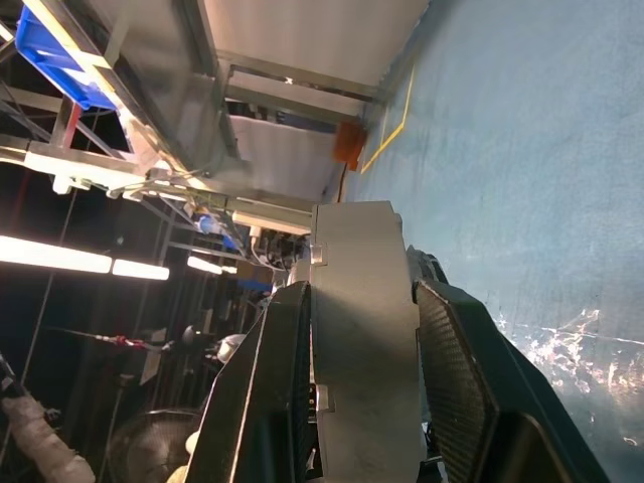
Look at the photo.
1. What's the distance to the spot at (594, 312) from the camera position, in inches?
The spot at (594, 312) sits about 7.9 inches away.
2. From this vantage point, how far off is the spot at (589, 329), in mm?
Close to 201 millimetres.
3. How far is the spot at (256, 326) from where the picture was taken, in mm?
Depth: 76 millimetres.
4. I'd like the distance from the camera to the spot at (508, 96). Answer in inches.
13.3 inches or so.
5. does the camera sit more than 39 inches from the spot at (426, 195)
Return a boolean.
false
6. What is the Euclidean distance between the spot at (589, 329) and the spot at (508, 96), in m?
Approximately 0.221 metres.
